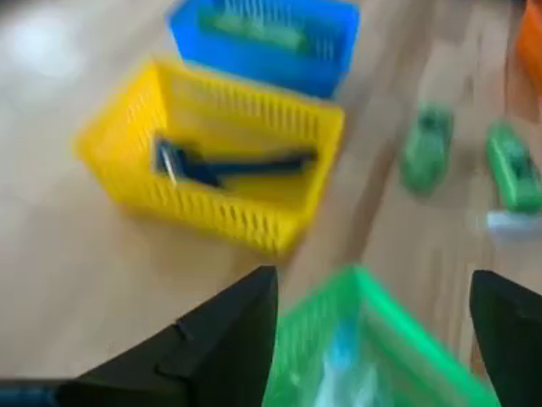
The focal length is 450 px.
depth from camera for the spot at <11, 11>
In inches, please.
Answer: 18.0 in.
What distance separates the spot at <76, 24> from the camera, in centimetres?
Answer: 46.1 cm.
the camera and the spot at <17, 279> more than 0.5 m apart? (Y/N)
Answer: N.
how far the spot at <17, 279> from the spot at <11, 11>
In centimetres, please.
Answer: 29.0 cm.
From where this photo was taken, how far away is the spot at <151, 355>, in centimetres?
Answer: 6.5 cm.
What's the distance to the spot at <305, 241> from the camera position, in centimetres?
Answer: 33.7 cm.
